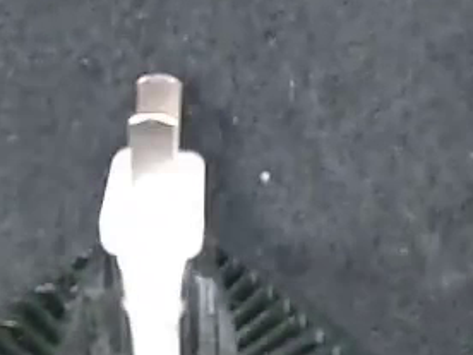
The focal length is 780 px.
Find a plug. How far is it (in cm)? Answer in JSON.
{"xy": [153, 211], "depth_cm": 11.6}
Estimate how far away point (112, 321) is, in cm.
12.1
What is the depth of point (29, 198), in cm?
13.3
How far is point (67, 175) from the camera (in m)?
0.131
